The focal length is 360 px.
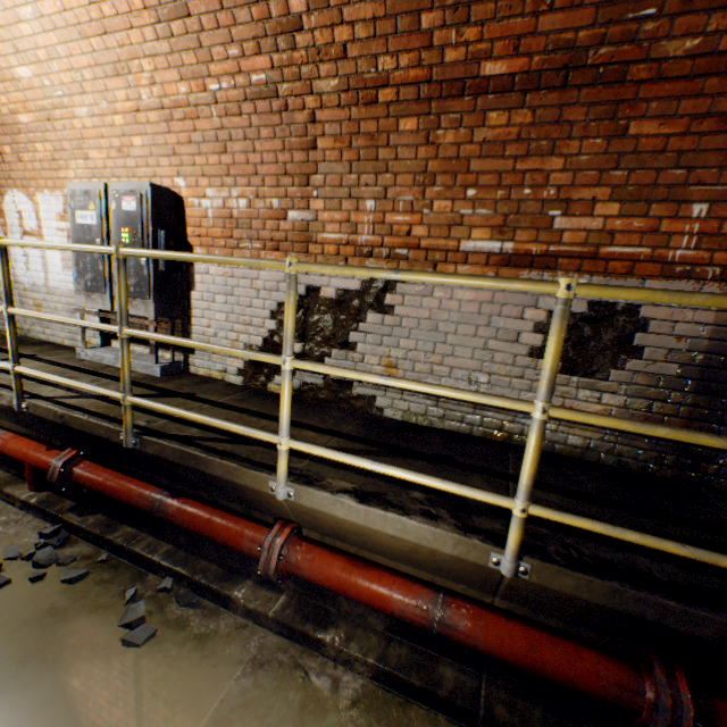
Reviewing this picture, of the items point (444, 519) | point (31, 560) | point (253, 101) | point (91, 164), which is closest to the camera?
point (444, 519)

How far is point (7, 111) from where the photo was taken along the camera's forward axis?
4.09 meters

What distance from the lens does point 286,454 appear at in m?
2.06

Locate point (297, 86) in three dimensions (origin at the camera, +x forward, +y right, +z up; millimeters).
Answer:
(2857, -522, 2174)

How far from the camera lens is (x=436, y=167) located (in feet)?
9.02

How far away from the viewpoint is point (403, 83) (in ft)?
8.50

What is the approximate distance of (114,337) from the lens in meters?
4.49

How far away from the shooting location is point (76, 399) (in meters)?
3.04

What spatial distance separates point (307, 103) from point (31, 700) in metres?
4.07

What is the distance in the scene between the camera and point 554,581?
64.9 inches

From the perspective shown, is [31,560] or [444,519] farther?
[31,560]

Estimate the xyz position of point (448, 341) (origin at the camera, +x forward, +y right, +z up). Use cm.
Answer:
(301, 70, 18)

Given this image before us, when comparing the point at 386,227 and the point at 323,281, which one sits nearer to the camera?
the point at 386,227

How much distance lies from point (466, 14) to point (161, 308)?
3550 millimetres

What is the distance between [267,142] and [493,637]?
3.86 m

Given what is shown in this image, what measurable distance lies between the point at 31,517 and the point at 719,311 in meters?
5.37

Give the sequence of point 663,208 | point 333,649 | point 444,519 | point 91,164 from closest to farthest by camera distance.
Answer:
1. point 444,519
2. point 333,649
3. point 663,208
4. point 91,164

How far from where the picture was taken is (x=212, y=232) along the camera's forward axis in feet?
12.0

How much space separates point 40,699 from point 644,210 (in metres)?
4.38

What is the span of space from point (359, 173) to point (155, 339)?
2.02 m

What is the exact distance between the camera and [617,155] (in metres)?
2.34

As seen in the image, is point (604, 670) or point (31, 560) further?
point (31, 560)

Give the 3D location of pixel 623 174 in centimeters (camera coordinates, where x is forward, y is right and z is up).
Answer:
(236, 168, 123)
